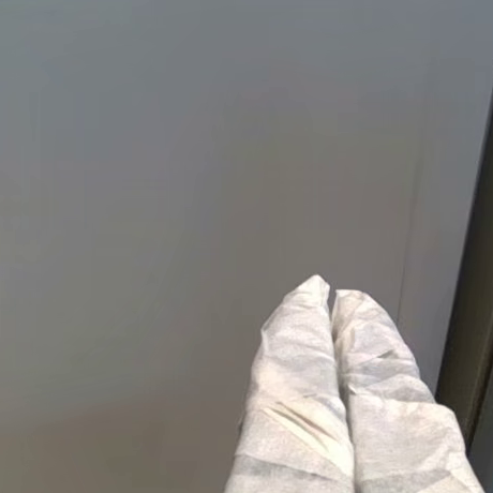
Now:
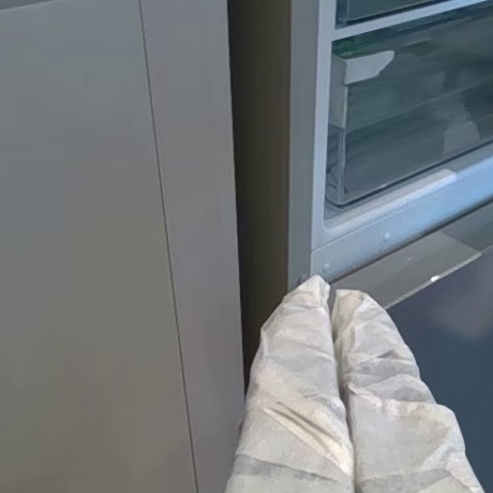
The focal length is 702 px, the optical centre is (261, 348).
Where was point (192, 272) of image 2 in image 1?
[429, 216]
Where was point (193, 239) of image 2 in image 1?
[438, 186]
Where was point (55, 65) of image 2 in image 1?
[368, 13]
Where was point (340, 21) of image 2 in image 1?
out of view
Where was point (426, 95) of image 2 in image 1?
out of view
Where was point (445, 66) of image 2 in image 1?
out of view
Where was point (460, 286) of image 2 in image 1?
out of view
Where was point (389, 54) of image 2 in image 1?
out of view
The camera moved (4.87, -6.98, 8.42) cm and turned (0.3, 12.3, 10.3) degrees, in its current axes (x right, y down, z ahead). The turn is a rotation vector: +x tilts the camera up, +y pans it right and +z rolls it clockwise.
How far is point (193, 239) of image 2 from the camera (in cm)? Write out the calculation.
In image 1: (438, 186)
Lens distortion: small
With the camera's turn undone = (438, 186) rotated by (-0.3, -12.3, -10.3) degrees = (254, 179)
Parallax in x = 254 − 193 = 61 px
Pixels from centre = 254 − 261 = -7 px
Depth = (focal length × move right − pixels from centre × move ahead) / parallax = (702 × 4.87 − (-7) × 8.42) / 61 = (3418.74 − (-58.94)) / 61 = 3477.68 / 61 = 57.0 cm
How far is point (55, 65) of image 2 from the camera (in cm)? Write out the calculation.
In image 1: (368, 13)
Lens distortion: small
With the camera's turn undone = (368, 13) rotated by (-0.3, -12.3, -10.3) degrees = (156, 17)
Parallax in x = 156 − 55 = 101 px
Pixels from centre = 156 − 261 = -105 px
Depth = (focal length × move right − pixels from centre × move ahead) / parallax = (702 × 4.87 − (-105) × 8.42) / 101 = (3418.74 − (-884.1)) / 101 = 4302.84 / 101 = 42.6 cm
